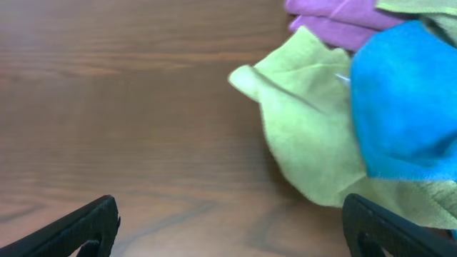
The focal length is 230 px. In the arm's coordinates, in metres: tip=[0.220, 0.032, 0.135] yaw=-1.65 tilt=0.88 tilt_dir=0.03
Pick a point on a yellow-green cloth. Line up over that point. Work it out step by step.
Yellow-green cloth: pixel (307, 135)
Going straight down, the gripper lands at: (245, 227)
Error right in the image ~ 0.058 m
Error up in the image ~ 0.071 m
Image right, in the arm's axes = (cos(yaw), sin(yaw)) = (cos(-1.65), sin(-1.65)) = (-0.079, -0.997)
Image up, in the arm's axes = (-sin(yaw), cos(yaw)) = (0.997, -0.079)
Move = error right * image right + error up * image up = 0.058 * (-0.079, -0.997) + 0.071 * (0.997, -0.079) = (0.066, -0.063) m
Target = tip + move = (0.220, 0.032) + (0.066, -0.063) = (0.286, -0.031) m
Length of the move = sqrt(0.066**2 + (-0.063)**2) = 0.091 m
Lined up to begin with (within 0.02 m)? 0.091 >= 0.02, so no
